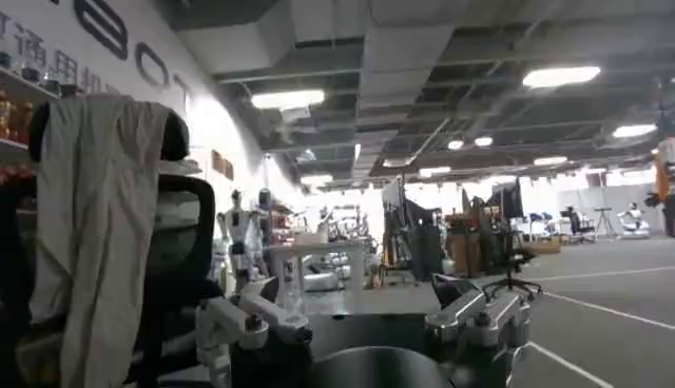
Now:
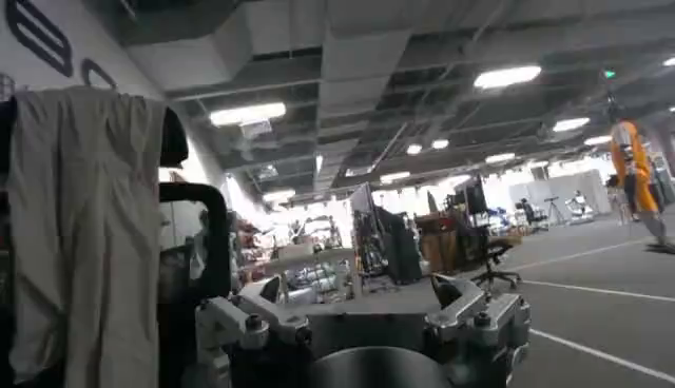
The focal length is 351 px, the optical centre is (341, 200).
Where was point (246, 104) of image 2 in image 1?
[287, 90]
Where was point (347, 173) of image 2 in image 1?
[385, 163]
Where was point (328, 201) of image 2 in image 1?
[365, 189]
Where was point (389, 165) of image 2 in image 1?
[429, 158]
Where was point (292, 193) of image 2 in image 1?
[329, 178]
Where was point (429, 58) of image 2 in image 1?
[478, 52]
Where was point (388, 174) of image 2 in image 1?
[428, 168]
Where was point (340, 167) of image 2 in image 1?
[378, 156]
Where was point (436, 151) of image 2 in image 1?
[478, 148]
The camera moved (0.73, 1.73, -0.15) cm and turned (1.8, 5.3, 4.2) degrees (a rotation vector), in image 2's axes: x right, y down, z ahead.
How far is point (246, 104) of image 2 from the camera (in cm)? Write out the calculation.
Same point in image 1: (287, 90)
Lens distortion: small
With the camera's turn undone = (287, 90) rotated by (-1.8, -5.3, -4.2) degrees = (246, 105)
Disparity in y = 105 - 104 = 1 px, too small to triangulate
Depth ≈ 237.9 cm
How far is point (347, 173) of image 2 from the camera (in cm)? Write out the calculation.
Same point in image 1: (385, 163)
Lens distortion: small
With the camera's turn undone = (385, 163) rotated by (-1.8, -5.3, -4.2) degrees = (350, 172)
Disparity in x = 350 - 347 = 3 px, too small to triangulate
Depth ≈ 341.4 cm
